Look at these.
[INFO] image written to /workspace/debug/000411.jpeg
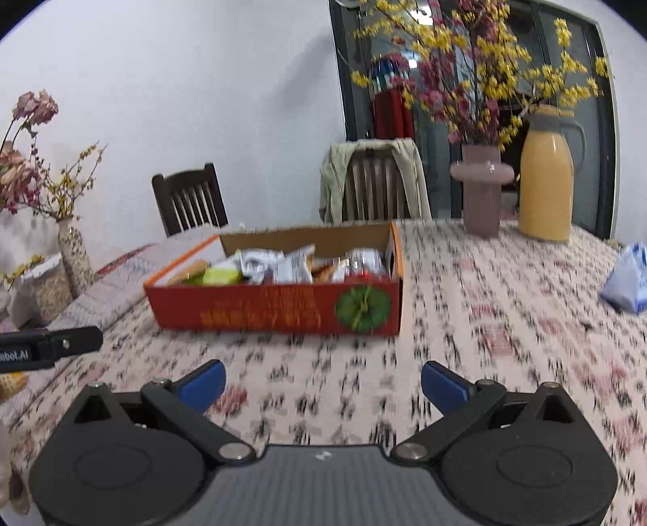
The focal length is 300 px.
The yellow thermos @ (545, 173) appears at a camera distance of 48.4 cm.
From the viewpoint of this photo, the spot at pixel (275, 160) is 186.3 cm away.
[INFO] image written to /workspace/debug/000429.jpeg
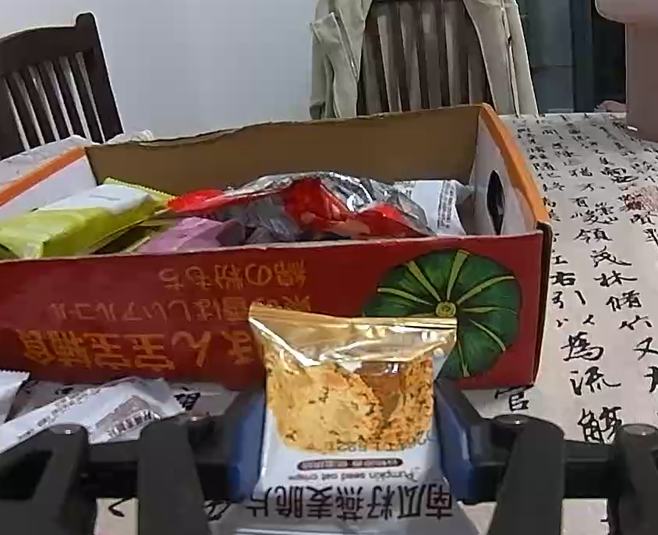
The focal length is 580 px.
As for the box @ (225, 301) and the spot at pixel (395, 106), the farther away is the spot at pixel (395, 106).
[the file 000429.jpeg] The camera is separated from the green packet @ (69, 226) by 29.1 cm.
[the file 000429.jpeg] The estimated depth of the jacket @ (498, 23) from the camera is 122.8 cm.
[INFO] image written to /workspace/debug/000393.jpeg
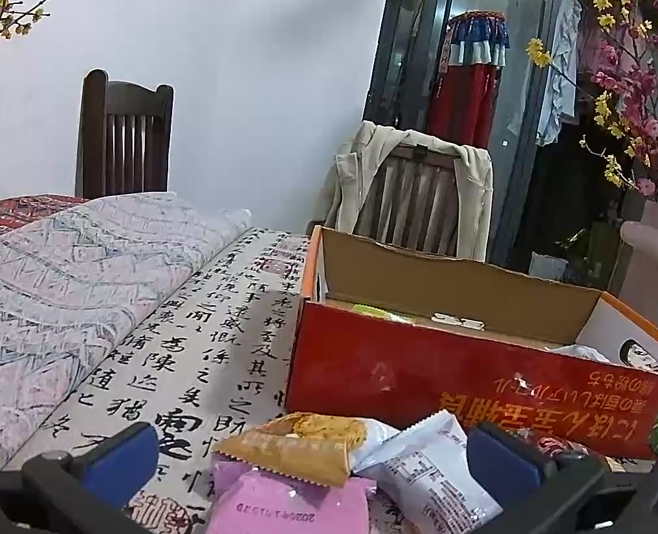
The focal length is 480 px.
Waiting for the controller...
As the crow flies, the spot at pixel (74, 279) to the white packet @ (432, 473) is 32.9 cm.
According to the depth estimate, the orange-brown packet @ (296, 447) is 19.2 cm from the camera.
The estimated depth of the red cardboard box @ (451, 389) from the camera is 26.3 cm.
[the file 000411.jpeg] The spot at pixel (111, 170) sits 72.5 cm from the camera.
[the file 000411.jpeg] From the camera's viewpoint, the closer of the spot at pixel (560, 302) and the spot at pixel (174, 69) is the spot at pixel (560, 302).
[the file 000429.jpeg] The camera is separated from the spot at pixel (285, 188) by 28.3 cm.
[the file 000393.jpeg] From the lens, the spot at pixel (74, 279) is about 37.4 cm away.
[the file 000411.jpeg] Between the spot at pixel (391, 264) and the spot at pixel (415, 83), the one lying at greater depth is the spot at pixel (415, 83).
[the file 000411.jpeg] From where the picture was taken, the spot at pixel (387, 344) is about 30.8 cm away.
